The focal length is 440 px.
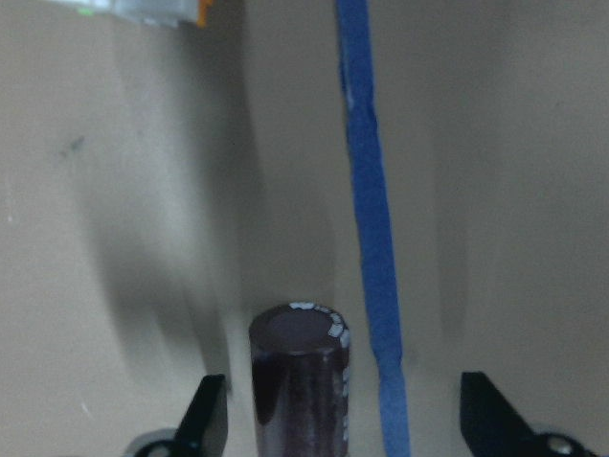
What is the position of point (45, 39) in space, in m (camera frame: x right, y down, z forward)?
(-0.071, -0.052, 0.122)

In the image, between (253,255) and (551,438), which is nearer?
(551,438)

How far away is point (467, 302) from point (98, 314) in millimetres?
123

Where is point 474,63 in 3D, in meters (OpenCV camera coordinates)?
(0.048, -0.047, 0.126)

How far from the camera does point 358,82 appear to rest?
4.99 inches

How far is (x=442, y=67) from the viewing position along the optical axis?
0.126 meters

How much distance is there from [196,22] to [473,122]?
82 millimetres

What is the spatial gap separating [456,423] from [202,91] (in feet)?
0.476

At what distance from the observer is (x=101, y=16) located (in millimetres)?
121

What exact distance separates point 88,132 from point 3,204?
0.036 m

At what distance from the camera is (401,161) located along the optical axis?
0.438 feet

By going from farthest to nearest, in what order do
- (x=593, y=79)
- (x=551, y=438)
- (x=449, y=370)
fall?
1. (x=449, y=370)
2. (x=593, y=79)
3. (x=551, y=438)

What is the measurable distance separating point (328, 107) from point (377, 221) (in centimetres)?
3.8

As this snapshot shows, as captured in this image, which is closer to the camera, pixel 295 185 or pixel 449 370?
pixel 295 185

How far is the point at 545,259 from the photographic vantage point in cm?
14.4

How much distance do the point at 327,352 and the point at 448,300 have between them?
0.050 meters

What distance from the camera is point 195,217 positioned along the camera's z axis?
13.8 cm

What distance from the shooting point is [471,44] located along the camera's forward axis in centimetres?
12.4

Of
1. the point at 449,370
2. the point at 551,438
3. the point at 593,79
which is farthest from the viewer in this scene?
the point at 449,370

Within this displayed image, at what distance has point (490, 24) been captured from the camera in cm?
12.2

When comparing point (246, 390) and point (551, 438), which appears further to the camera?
point (246, 390)

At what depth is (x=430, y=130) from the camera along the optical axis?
131 mm

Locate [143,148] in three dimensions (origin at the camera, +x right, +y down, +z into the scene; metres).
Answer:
(-0.048, -0.024, 0.132)
